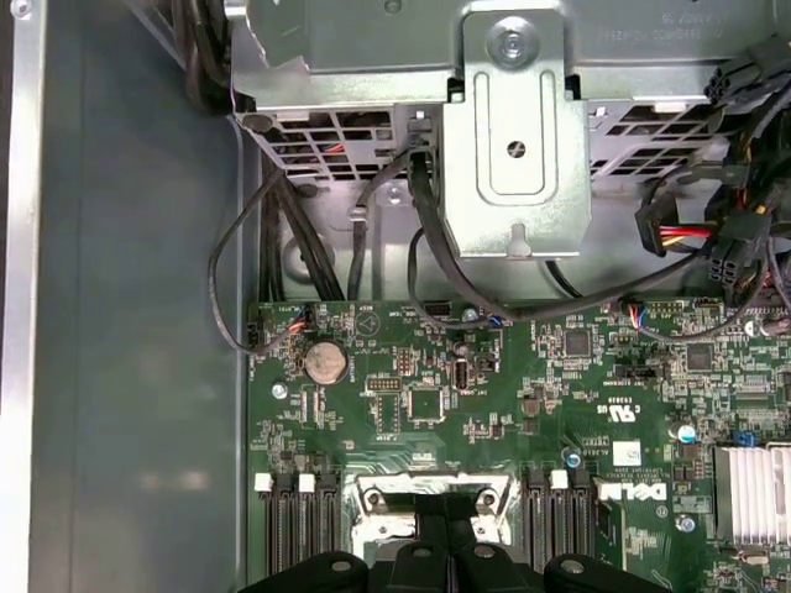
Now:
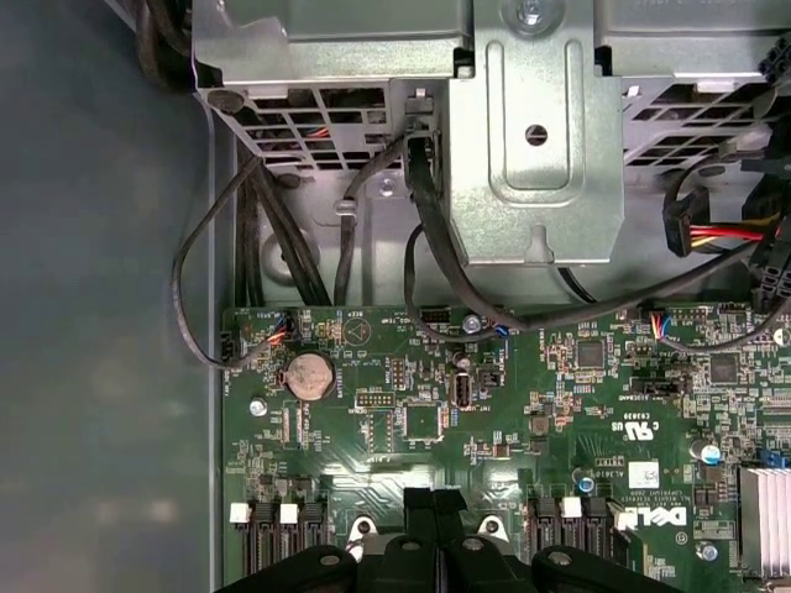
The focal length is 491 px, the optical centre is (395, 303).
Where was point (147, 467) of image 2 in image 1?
[187, 433]
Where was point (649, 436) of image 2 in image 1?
[631, 418]
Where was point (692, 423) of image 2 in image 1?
[671, 406]
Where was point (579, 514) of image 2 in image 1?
[565, 485]
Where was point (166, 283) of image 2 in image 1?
[203, 277]
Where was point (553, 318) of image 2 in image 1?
[542, 310]
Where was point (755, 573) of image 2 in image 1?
[730, 544]
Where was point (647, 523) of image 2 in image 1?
[630, 497]
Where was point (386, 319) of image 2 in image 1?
[393, 312]
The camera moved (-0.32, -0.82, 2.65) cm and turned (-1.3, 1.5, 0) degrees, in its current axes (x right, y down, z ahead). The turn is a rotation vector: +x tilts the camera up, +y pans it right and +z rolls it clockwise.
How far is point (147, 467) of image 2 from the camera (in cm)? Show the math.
Same point in image 1: (187, 433)
Lens distortion: small
Corrected for the turn = (187, 433) rotated by (1.3, -1.5, 0) degrees = (173, 423)
Shift in y = 423 - 467 = -44 px
Pixels from centre = 423 - 303 = 120 px
Depth = (focal length · move down - pixels from centre · move ahead) / shift = (491 · (-0.82) - 120 · 2.65) / (-44) = (-402.62 - 318) / (-44) = -720.62 / (-44) = 16.4 cm
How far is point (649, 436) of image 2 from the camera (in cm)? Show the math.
Same point in image 1: (631, 418)
Lens distortion: small
Corrected for the turn = (631, 418) rotated by (1.3, -1.5, 0) degrees = (614, 405)
Shift in x = 614 - 649 = -35 px
Pixels from centre = 614 - 395 = 219 px
Depth = (focal length · move right - pixels from centre · move ahead) / shift = (491 · (-0.32) - 219 · 2.65) / (-35) = (-157.12 - 580.35) / (-35) = -737.47 / (-35) = 21.1 cm
